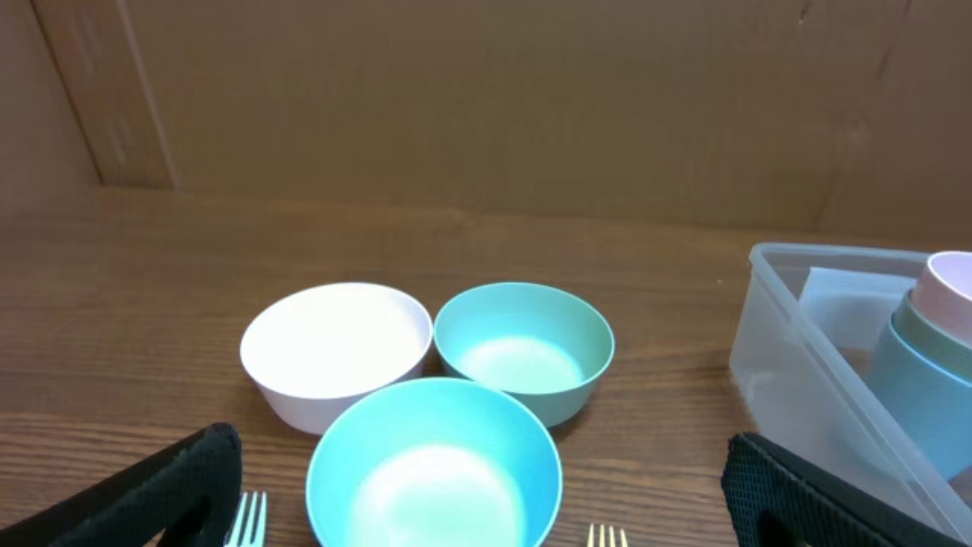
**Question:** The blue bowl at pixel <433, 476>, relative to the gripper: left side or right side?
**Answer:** left

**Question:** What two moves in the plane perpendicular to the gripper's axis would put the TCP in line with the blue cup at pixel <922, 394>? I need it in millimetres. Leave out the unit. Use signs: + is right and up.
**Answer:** (230, -98)

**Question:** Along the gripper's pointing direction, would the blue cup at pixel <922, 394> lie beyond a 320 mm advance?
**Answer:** No

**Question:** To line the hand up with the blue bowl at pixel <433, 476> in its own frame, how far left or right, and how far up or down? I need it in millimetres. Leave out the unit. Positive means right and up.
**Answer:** (-30, -151)

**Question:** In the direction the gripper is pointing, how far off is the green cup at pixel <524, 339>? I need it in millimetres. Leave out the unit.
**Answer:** 254

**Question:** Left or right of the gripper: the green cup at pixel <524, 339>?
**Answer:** right

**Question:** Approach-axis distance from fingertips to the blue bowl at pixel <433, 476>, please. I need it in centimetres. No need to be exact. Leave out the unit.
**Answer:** 13

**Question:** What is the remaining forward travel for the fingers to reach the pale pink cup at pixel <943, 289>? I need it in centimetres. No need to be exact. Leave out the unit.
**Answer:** 14

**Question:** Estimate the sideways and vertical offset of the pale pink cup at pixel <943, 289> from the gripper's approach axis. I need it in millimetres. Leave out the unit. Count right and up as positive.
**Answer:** (226, -40)

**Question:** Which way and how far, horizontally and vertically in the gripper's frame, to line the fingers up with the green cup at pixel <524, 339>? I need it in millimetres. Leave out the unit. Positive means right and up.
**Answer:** (29, -143)

